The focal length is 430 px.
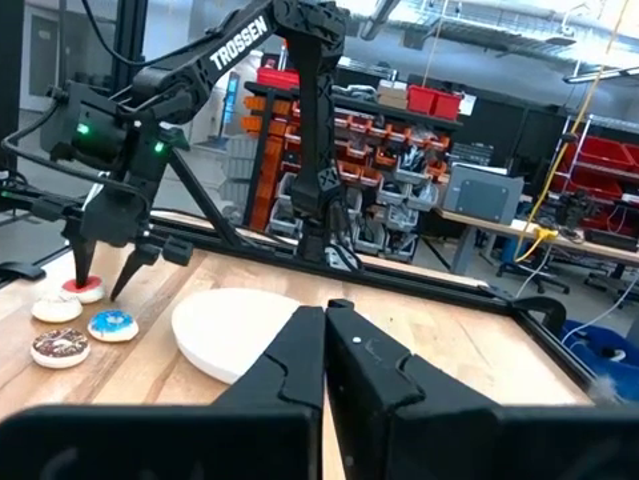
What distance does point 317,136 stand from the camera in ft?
2.181

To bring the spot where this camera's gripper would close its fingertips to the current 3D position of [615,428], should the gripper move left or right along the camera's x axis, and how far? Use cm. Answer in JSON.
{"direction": "right", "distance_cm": 2.4}

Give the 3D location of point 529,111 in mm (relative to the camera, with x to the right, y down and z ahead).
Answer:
(1743, -1078, 3770)

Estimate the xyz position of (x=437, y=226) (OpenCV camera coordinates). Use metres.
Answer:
(0.689, -0.082, 2.630)

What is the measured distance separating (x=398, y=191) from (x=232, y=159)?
0.996m

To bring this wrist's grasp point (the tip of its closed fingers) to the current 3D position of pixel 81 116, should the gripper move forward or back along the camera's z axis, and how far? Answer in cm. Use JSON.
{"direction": "forward", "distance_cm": 28.3}

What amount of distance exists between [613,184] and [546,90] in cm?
112.8

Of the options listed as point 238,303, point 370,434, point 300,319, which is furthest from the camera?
point 238,303

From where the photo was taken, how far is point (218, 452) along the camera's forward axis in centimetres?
3.5

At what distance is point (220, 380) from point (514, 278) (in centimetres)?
350.4

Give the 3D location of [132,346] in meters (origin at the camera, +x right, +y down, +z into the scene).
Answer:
(-0.189, 0.107, 0.416)

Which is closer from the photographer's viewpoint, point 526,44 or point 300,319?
point 300,319

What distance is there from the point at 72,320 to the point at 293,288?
1.032 feet

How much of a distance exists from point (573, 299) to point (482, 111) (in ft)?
5.506

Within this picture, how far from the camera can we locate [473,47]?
4.349 metres

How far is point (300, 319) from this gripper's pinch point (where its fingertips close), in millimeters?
17

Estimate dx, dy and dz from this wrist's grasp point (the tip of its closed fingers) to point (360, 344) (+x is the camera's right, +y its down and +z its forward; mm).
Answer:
(7, 0, -30)

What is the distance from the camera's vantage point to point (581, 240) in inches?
94.10

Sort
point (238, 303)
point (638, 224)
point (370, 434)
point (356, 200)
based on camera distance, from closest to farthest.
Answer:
point (370, 434), point (238, 303), point (356, 200), point (638, 224)

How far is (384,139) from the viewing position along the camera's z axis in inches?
86.82

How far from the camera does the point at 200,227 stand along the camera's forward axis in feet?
2.516

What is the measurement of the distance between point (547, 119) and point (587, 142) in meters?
0.374

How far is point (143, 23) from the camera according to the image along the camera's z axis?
0.647m

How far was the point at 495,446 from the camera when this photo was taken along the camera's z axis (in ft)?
0.123

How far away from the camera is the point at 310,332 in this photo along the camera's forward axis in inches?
3.34

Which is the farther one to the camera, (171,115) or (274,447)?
(171,115)

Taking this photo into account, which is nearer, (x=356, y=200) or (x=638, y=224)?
(x=356, y=200)
